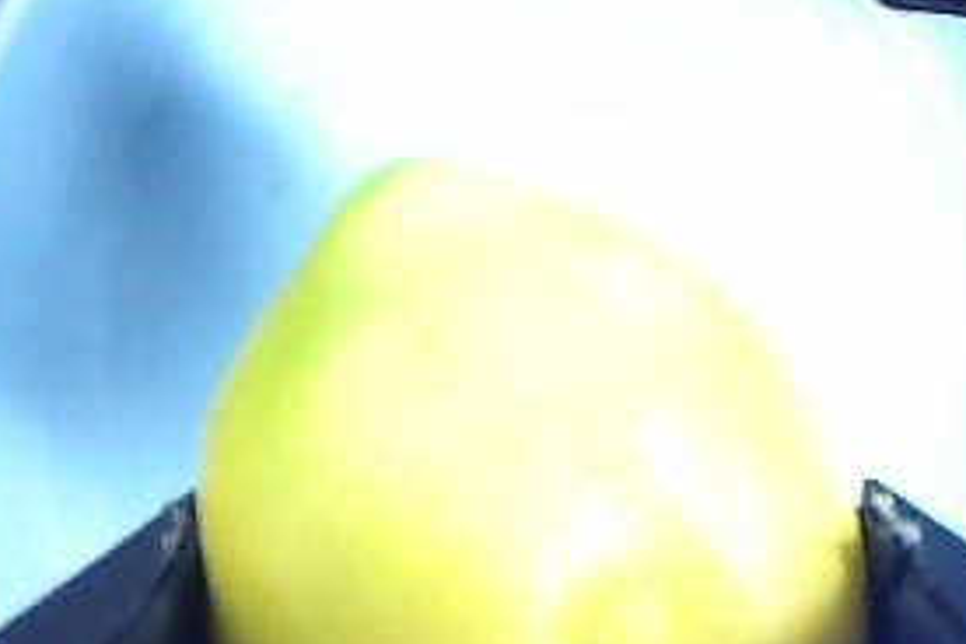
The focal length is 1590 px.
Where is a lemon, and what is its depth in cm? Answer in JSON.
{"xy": [533, 600], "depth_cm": 10.6}
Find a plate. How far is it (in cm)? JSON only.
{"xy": [99, 148], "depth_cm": 23.8}
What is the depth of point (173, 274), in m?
0.252
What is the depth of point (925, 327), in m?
0.277
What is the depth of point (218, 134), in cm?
25.6
